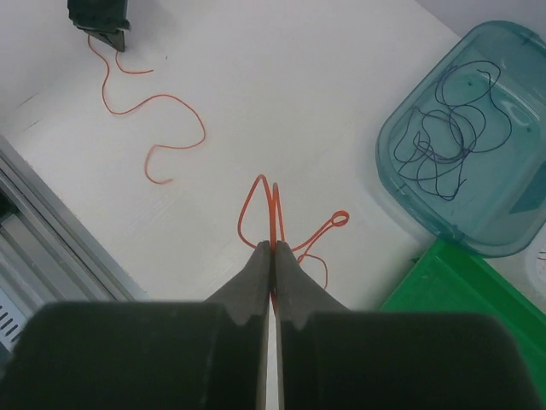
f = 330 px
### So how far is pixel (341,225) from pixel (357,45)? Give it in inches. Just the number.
13.0

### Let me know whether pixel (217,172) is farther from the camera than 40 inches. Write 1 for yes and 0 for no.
0

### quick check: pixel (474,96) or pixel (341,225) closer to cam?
pixel (341,225)

